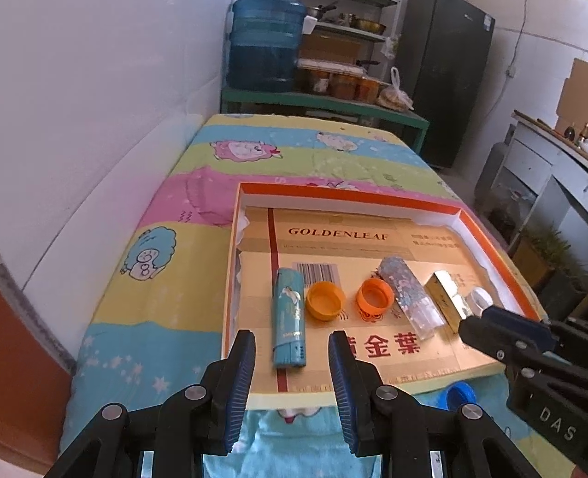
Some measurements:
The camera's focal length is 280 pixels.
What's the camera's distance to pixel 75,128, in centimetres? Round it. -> Somewhere near 15 centimetres.
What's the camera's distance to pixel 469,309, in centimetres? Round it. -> Somewhere near 22 centimetres.
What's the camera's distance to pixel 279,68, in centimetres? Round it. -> Somewhere near 90 centimetres.
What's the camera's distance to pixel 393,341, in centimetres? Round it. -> Somewhere near 21 centimetres.
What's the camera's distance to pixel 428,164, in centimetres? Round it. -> Somewhere near 210 centimetres.
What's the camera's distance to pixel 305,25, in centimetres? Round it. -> Somewhere near 108 centimetres.
